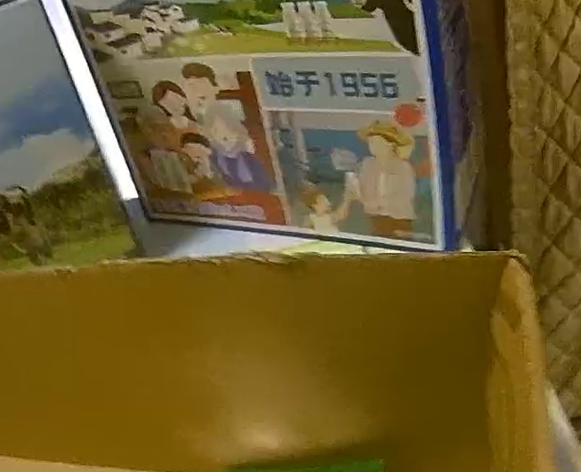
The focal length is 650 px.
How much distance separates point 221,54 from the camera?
36.9 cm

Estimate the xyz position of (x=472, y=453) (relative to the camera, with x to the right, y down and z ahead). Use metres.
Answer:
(0.076, 0.083, 0.252)

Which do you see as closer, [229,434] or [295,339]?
[295,339]

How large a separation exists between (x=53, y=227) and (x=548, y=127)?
0.35m

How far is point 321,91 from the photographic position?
0.36m

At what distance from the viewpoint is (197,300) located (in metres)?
0.22

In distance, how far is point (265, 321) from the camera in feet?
0.74

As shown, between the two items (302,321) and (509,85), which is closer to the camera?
(302,321)

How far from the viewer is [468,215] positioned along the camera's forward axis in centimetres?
42.0

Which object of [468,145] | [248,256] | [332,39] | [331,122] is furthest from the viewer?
[468,145]

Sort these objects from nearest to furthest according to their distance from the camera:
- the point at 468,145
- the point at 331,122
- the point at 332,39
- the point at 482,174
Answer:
the point at 332,39 < the point at 331,122 < the point at 468,145 < the point at 482,174

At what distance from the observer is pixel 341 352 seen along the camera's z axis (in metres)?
0.23

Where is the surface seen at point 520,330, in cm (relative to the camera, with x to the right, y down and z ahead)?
(6.3, 2.3, 17.3)

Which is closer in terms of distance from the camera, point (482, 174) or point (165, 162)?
point (165, 162)

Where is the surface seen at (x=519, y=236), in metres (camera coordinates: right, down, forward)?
(0.177, -0.005, 0.495)

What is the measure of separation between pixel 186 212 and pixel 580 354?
1.239 feet

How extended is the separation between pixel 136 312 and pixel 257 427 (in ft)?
0.24

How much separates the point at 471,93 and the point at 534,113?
0.228 ft

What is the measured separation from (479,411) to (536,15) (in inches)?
11.65

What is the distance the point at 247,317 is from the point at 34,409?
12.8 cm

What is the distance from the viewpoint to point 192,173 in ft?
1.42

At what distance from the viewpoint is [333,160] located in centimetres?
38.7

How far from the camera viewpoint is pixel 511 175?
18.81 inches
